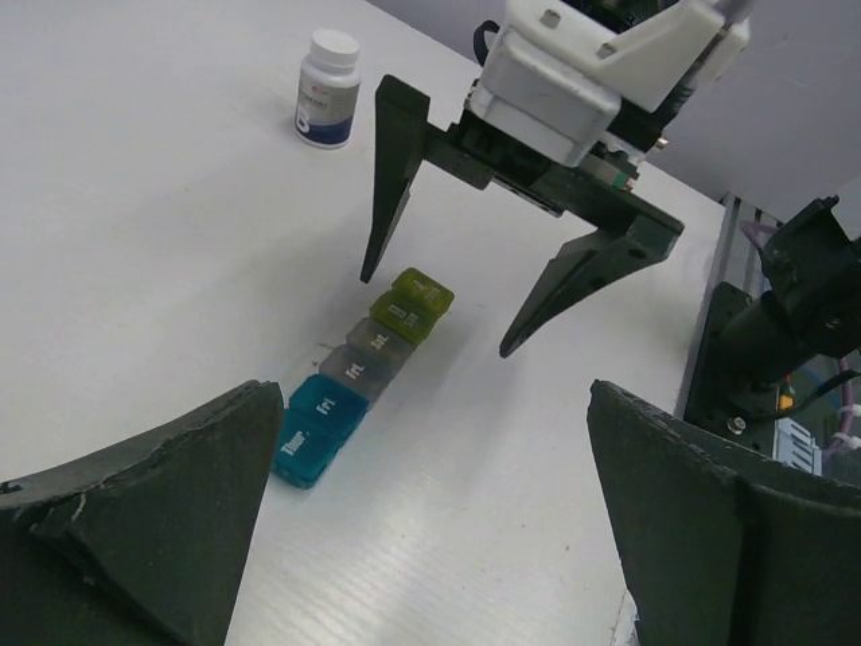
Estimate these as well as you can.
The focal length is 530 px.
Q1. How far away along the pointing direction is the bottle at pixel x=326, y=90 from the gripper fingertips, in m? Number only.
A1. 0.346

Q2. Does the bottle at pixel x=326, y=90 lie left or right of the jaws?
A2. left

